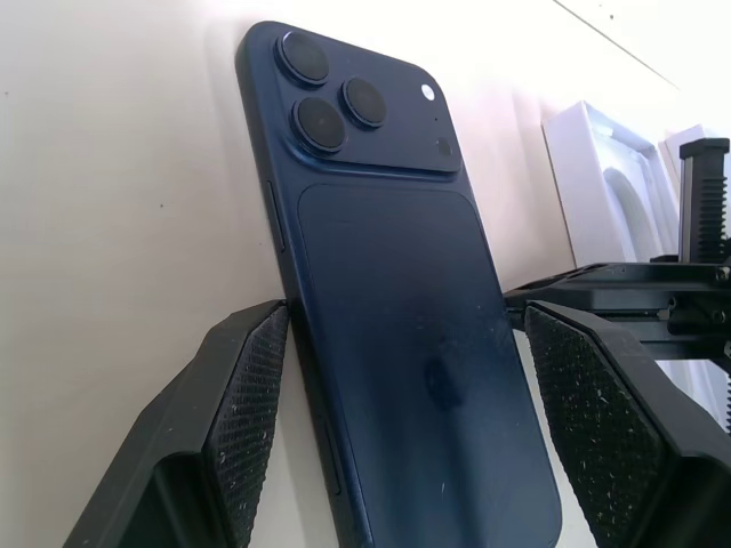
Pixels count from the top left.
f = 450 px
Prompt: Is the surface at (99, 70) more distant from the camera than 20 centimeters?
Response: No

Prompt: Measure how much further back the surface at (64, 30) is relative to the surface at (216, 384). Roughly is fine.
Response: Around 3 centimeters deeper.

Prompt: If I'm looking through this camera, how far away is the surface at (395, 96)? Roughly is fine.
Response: About 14 centimeters from the camera.

Prompt: How far off is the surface at (359, 517) from whoever took this picture? Roughly is fine.
Response: It's about 9 centimeters away.

